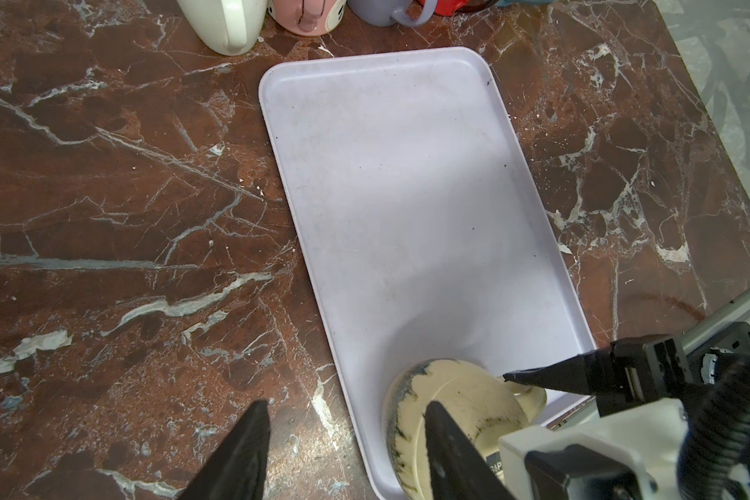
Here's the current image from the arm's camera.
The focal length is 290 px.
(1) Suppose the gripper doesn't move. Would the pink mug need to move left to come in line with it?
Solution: no
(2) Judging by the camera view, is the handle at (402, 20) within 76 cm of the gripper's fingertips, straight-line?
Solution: yes
